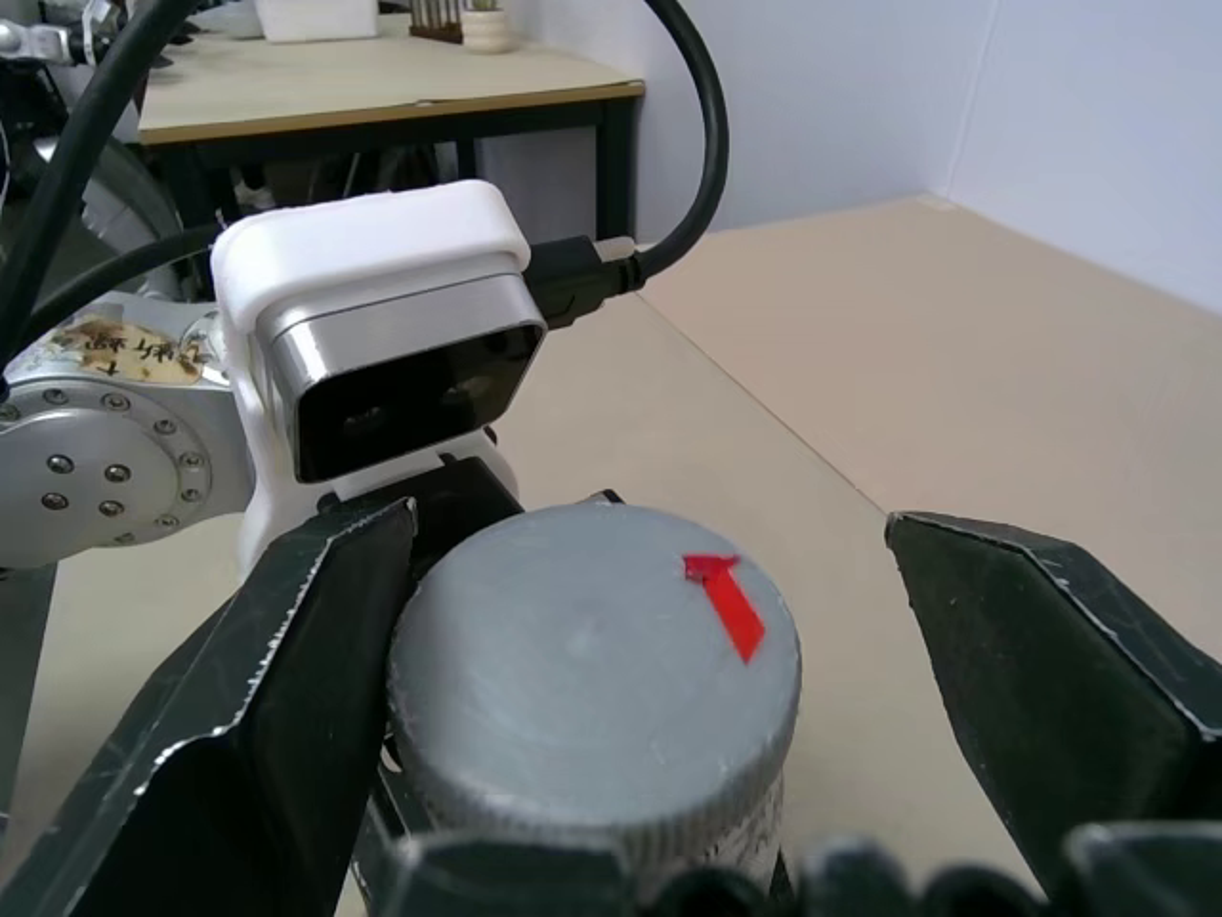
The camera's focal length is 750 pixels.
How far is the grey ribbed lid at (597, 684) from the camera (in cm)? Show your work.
True size ≈ 4.4 cm
Endpoints: (398, 627), (791, 741)
Size in pixels = √((791 - 398)² + (741 - 627)²) = 409 px
Depth = focal length · true size / size in pixels = 750 · 4.4 / 409 = 8.1 cm
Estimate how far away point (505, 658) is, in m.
0.08
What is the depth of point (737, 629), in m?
0.09
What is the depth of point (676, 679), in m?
0.08
